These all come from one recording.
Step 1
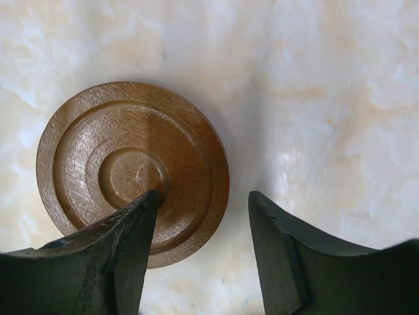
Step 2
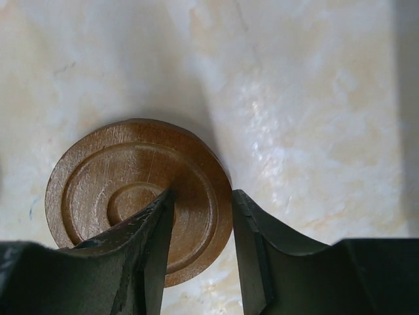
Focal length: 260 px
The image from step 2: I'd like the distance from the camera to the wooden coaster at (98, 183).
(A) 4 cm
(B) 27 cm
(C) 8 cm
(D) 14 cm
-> (D) 14 cm
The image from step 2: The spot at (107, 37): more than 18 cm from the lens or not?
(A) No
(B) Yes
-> (A) No
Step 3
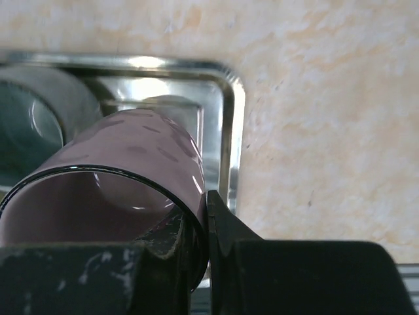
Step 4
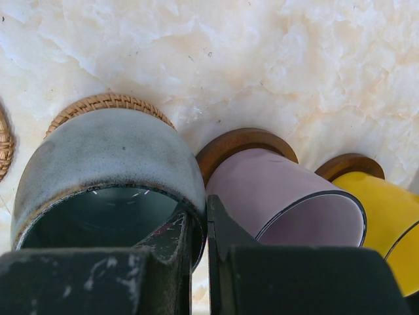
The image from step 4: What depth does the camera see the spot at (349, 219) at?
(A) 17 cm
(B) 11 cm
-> (A) 17 cm
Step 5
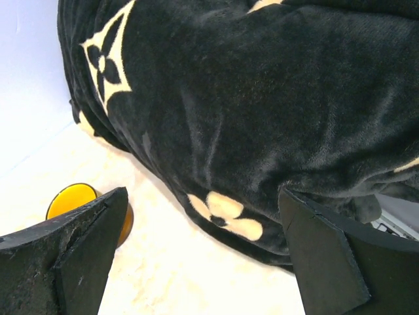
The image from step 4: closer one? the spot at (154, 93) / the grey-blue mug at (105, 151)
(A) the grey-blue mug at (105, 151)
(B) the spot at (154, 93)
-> (A) the grey-blue mug at (105, 151)
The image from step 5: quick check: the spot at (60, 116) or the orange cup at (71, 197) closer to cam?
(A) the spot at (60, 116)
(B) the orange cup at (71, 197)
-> (B) the orange cup at (71, 197)
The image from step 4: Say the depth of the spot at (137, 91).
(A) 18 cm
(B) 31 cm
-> (A) 18 cm
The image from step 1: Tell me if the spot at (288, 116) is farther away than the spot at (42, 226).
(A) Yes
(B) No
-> (B) No
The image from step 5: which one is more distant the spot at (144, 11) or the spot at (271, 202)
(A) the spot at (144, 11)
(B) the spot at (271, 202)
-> (A) the spot at (144, 11)
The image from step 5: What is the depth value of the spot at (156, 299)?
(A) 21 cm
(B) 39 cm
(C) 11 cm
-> (B) 39 cm
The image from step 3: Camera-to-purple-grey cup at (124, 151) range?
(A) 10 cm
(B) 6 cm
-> (A) 10 cm
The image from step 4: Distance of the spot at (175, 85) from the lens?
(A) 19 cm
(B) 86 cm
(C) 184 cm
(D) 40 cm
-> (A) 19 cm
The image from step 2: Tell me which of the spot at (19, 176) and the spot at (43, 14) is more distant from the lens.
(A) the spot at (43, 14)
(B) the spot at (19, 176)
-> (B) the spot at (19, 176)
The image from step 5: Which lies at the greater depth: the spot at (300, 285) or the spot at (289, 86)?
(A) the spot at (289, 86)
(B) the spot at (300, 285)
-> (A) the spot at (289, 86)
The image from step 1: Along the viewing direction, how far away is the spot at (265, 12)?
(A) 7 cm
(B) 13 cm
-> (B) 13 cm
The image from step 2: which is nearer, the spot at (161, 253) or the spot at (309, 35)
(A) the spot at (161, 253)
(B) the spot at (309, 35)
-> (A) the spot at (161, 253)
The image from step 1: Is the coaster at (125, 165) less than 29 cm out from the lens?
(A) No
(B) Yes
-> (B) Yes
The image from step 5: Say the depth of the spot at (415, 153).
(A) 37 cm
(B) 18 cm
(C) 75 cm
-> (B) 18 cm
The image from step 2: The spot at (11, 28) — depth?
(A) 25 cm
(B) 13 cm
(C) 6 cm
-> (B) 13 cm
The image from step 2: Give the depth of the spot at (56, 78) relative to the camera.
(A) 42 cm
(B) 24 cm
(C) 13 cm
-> (C) 13 cm
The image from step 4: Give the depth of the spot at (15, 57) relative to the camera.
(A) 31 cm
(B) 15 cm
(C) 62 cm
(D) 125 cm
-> (B) 15 cm
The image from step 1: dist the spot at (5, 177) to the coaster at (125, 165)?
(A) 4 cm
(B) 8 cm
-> (B) 8 cm
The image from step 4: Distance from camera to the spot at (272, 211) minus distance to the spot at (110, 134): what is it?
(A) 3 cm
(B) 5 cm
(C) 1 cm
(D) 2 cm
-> (A) 3 cm
